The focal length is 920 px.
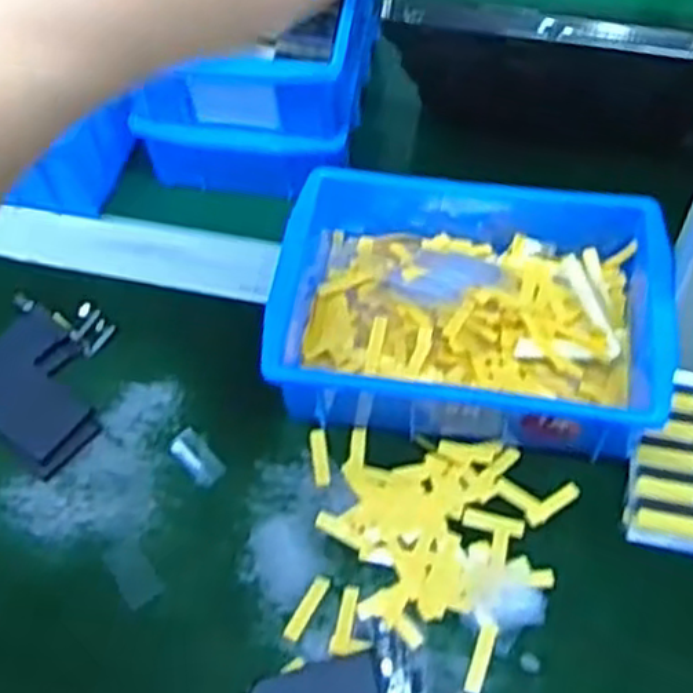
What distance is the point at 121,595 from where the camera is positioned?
1.554 ft

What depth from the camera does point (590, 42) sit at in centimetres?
37.9

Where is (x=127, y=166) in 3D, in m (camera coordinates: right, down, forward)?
(-0.144, -0.121, 0.603)

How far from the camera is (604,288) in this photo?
52.4cm

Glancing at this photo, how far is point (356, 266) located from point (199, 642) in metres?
0.206

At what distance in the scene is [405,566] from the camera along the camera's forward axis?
1.543 feet

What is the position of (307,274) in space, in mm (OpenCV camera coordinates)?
(-21, -42, 516)

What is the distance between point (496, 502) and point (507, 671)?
0.078 m

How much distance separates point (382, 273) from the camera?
52.2 centimetres

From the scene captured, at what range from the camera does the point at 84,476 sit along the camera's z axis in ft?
1.650

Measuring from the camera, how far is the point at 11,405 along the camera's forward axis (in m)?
0.519

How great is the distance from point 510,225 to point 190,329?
195 millimetres

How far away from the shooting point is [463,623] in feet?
1.502

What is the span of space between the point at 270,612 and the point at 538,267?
22.7 centimetres

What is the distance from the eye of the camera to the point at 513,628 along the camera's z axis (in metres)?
0.456

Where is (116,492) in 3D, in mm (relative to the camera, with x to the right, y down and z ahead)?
(-116, 70, 498)

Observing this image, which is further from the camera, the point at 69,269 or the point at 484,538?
the point at 69,269

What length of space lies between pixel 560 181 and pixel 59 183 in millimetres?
315

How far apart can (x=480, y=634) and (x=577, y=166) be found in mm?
288

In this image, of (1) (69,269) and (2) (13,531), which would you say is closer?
(2) (13,531)
